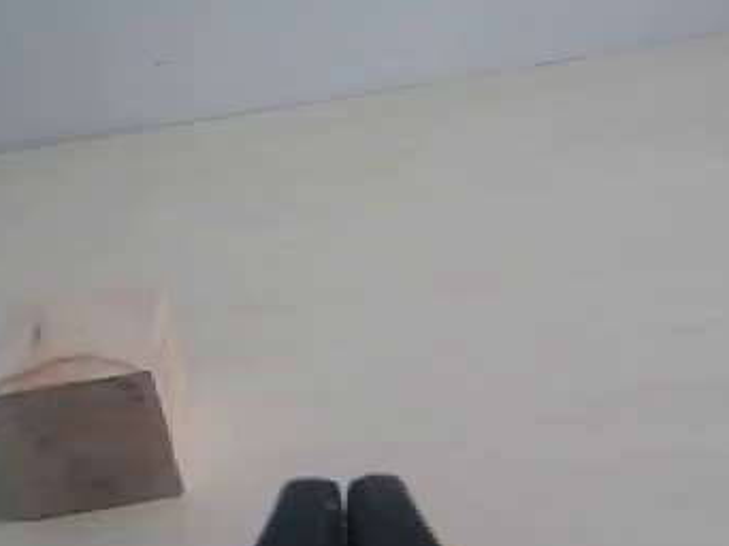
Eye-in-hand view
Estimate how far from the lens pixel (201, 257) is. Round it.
approx. 53 cm
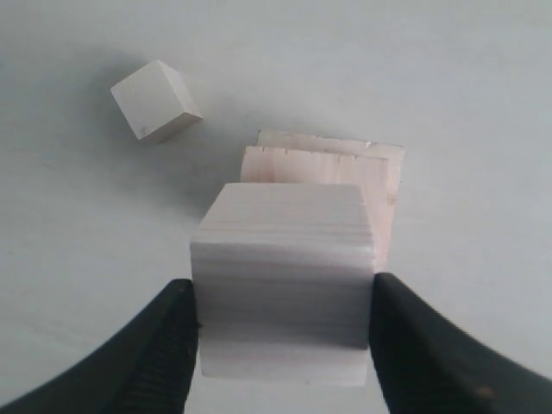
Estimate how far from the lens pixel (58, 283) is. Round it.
approx. 35 cm
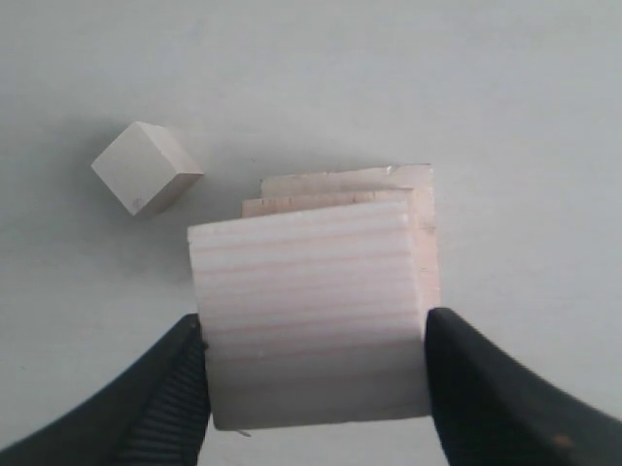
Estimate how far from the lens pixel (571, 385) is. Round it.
approx. 28 cm
